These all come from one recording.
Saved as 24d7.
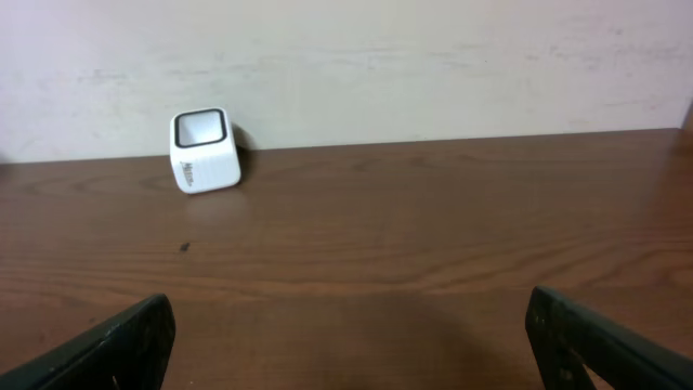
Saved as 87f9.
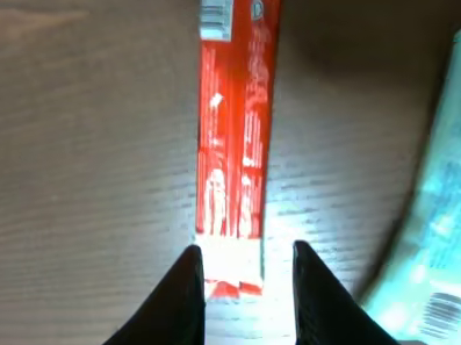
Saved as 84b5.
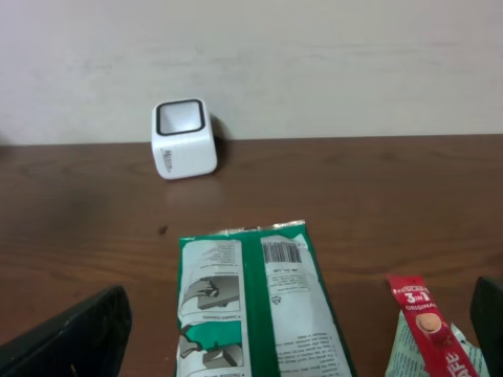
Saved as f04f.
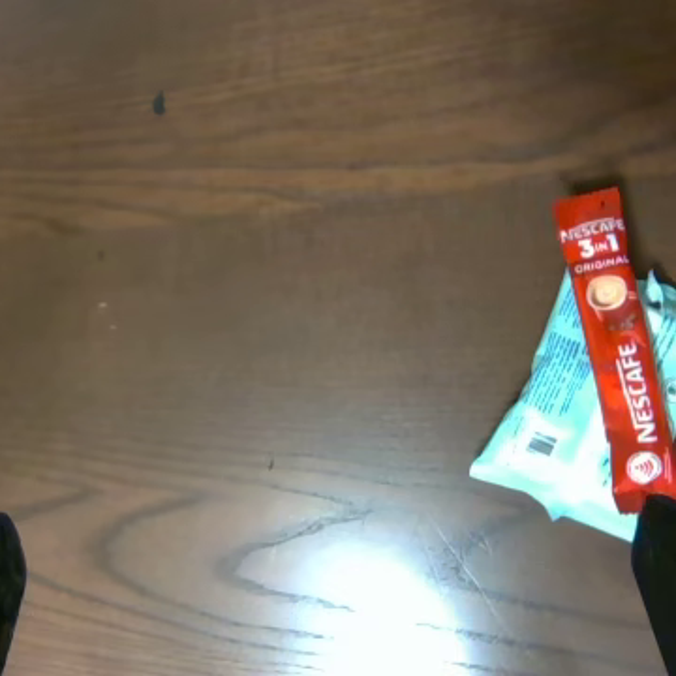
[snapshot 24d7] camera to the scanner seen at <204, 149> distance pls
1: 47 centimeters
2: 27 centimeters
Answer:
1: 47 centimeters
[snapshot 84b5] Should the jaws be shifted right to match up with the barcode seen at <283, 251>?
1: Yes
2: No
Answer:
2: No
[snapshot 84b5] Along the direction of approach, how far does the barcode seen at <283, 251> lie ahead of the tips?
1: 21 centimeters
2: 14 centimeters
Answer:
1: 21 centimeters
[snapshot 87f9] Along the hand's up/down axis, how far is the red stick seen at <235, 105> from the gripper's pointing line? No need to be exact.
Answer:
up: 2 centimeters
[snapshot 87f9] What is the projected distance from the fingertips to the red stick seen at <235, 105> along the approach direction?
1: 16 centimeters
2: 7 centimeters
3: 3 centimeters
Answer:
2: 7 centimeters
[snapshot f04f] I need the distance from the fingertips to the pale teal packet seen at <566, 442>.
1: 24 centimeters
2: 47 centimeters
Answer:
1: 24 centimeters
